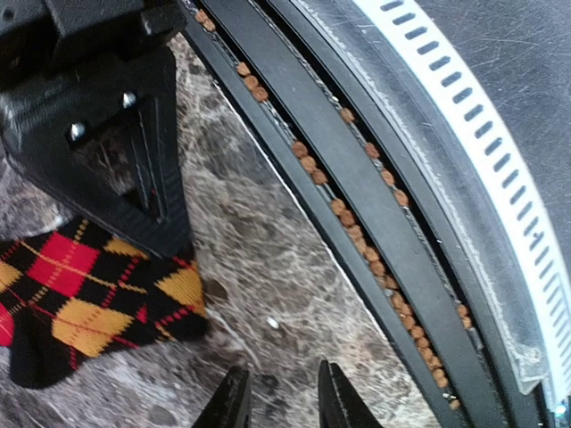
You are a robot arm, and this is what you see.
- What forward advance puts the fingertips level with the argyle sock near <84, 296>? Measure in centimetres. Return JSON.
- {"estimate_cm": 4.0}
